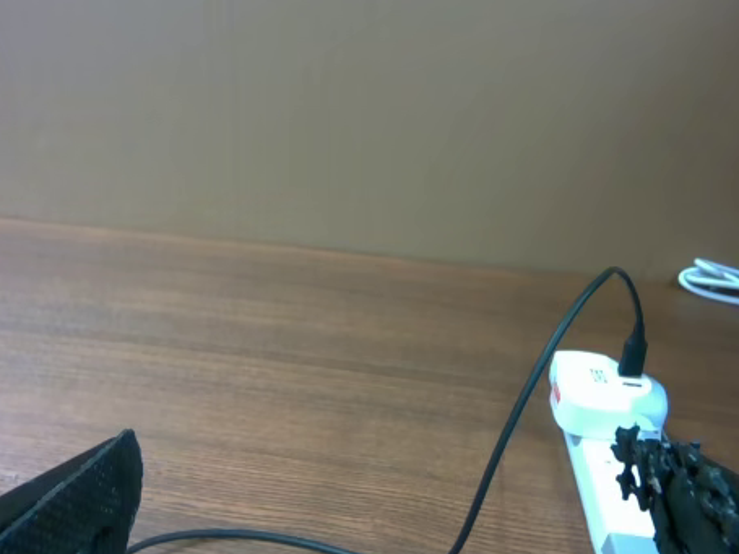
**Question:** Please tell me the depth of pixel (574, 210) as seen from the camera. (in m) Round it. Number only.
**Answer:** 0.59

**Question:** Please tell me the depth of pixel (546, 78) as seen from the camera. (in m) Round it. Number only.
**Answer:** 0.53

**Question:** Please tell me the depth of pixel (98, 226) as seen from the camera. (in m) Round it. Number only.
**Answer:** 0.66

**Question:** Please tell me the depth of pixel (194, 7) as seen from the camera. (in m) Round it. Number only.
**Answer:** 0.54

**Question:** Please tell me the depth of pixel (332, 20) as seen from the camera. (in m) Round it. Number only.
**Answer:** 0.53

